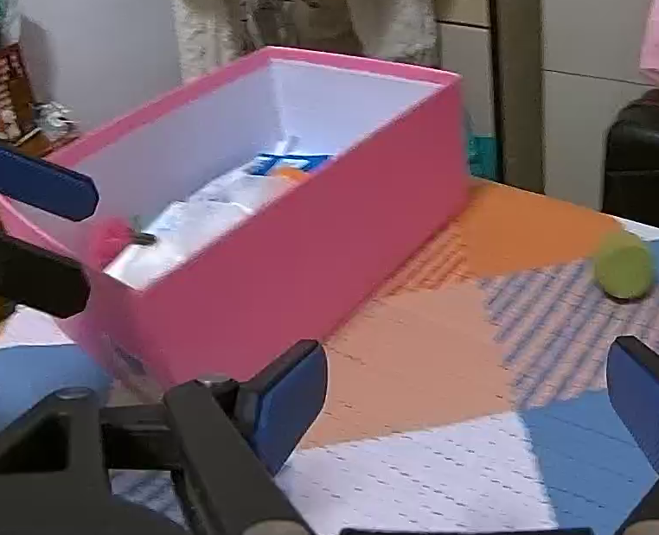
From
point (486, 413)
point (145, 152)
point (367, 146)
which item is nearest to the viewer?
point (486, 413)

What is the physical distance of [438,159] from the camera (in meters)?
0.45

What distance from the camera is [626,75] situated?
1.02m

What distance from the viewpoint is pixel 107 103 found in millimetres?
1613

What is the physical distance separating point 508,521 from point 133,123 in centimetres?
38.4

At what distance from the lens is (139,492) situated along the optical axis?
32.3cm

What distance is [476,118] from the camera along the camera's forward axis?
4.552ft

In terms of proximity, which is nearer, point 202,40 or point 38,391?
point 38,391

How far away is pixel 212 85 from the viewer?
0.53 m

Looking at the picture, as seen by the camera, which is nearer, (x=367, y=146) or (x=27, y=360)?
(x=367, y=146)

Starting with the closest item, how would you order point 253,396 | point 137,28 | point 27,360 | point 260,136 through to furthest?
point 253,396 → point 27,360 → point 260,136 → point 137,28

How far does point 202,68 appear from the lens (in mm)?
1133

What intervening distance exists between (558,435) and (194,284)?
7.81 inches

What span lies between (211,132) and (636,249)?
0.35 m

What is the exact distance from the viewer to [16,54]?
1302 mm

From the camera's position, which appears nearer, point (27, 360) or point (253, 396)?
point (253, 396)

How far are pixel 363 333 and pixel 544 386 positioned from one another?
0.12 m

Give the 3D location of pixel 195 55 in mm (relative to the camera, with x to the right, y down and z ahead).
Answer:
(-255, -377, 1124)

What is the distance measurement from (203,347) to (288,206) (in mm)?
87

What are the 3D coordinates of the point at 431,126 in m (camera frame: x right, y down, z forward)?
(0.068, -0.096, 0.430)

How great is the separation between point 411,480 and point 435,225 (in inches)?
8.63

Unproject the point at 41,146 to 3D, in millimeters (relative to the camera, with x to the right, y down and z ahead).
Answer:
(-587, -224, 1193)

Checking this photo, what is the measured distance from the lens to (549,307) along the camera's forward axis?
39.4 centimetres
